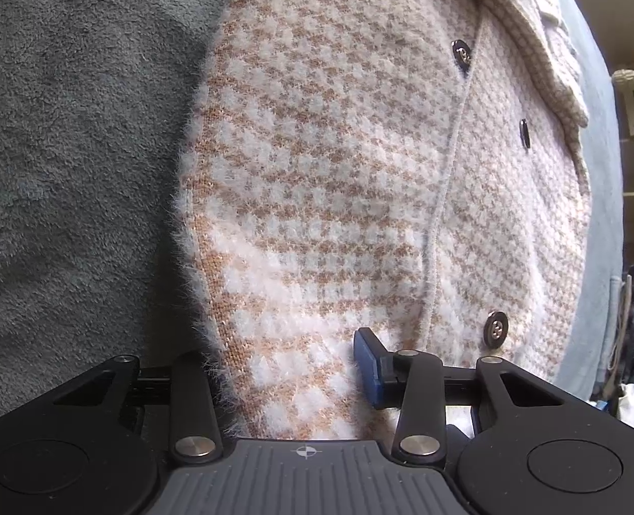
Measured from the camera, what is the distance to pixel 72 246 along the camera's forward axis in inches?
4.47

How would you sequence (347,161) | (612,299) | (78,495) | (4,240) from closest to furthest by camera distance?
(78,495), (4,240), (347,161), (612,299)

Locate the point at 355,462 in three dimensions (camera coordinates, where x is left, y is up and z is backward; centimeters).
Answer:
(-0.7, -3.7, -6.1)

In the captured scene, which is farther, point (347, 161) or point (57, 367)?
point (347, 161)

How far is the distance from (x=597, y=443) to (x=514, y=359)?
241mm

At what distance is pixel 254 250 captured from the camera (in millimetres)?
142

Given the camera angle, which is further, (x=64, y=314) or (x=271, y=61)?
(x=271, y=61)

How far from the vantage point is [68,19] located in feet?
0.335

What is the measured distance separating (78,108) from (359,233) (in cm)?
13.3

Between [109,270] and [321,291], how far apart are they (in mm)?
89

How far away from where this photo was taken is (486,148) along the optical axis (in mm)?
234

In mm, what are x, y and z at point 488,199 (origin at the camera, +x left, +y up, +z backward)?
(-114, 38, -231)

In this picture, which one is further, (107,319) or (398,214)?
(398,214)

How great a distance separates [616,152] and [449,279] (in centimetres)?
95.6

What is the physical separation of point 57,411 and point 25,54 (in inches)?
4.92

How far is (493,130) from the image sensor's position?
0.240 m

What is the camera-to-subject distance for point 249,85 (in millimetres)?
138

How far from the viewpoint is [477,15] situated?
0.816 feet

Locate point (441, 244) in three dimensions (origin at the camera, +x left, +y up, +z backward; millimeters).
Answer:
(-70, 7, -207)

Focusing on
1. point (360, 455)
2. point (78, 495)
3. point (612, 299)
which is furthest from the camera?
point (612, 299)

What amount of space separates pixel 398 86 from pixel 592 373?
64.5 cm

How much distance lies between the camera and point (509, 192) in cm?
24.7

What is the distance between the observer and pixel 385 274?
18.8 cm
